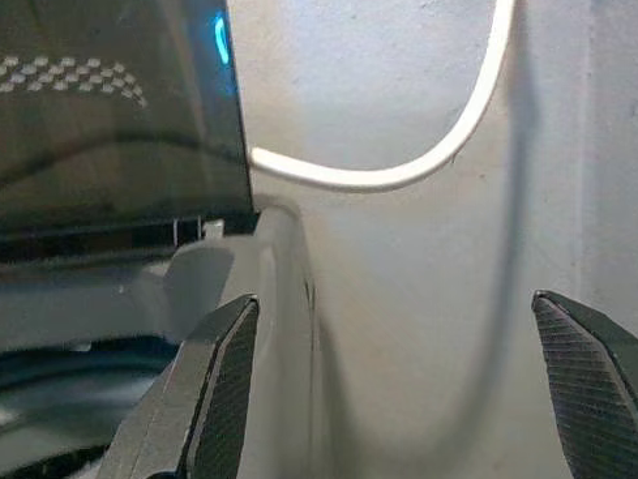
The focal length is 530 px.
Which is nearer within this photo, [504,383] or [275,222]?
[275,222]

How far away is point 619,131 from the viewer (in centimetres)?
54.4

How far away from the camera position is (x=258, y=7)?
0.565 metres

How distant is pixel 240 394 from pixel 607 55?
1.973 ft

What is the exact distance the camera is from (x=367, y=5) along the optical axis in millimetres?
564

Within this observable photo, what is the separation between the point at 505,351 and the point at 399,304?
0.160 metres

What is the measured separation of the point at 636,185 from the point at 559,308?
20.09 inches

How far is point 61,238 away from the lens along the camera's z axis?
0.458 metres

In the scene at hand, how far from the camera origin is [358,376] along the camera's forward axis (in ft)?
2.328

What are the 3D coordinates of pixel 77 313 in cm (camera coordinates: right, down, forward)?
(-21.1, 6.5, 47.0)

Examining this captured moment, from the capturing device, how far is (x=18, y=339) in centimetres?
48.0

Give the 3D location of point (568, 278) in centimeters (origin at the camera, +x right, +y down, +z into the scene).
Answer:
(31.7, 5.0, 65.8)

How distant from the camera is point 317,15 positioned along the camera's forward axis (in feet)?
1.860

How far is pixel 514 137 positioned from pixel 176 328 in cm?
42.7

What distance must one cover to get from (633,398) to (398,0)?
562 mm

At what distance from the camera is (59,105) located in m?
0.446

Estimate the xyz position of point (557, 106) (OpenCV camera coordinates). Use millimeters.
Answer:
(275, -153, 595)

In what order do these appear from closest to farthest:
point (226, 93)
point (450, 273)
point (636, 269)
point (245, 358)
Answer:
point (245, 358) < point (226, 93) < point (636, 269) < point (450, 273)

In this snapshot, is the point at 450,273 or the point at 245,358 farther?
the point at 450,273

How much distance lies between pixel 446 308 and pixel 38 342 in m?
0.458

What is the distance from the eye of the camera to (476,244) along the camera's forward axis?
64.6 cm

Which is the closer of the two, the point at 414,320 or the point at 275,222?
the point at 275,222

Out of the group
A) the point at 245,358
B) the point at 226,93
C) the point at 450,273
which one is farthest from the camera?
the point at 450,273
